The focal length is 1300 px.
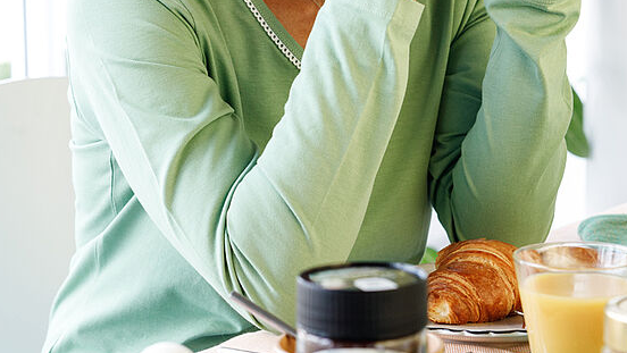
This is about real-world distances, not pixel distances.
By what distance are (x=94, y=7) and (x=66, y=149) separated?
419 millimetres

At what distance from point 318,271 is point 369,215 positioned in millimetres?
710

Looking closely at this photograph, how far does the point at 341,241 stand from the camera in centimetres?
117

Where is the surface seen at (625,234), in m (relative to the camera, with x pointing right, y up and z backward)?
(0.34, -0.06, -1.42)

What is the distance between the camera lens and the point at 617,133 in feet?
7.59

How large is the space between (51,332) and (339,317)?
0.78m

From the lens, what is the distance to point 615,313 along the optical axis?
74 cm

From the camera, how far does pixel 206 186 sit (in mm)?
1149

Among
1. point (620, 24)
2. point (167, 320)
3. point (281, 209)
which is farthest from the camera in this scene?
point (620, 24)

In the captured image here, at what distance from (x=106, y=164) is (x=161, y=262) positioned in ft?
0.42

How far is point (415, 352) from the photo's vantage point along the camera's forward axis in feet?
2.33

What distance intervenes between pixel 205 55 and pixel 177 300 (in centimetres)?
25

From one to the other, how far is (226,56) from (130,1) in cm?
14

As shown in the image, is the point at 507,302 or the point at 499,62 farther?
the point at 499,62

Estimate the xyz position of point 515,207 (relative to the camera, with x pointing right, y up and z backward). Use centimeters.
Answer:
(23, -4, -147)

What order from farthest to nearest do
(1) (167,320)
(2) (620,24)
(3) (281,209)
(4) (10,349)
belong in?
(2) (620,24), (4) (10,349), (1) (167,320), (3) (281,209)

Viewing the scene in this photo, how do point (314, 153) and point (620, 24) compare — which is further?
point (620, 24)

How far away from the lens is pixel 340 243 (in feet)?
3.83

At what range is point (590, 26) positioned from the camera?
91.4 inches

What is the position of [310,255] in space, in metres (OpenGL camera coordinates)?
(0.00, -0.07, -1.14)

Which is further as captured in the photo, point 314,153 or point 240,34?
point 240,34

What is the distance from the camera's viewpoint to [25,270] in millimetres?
1610

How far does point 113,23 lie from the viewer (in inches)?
49.1
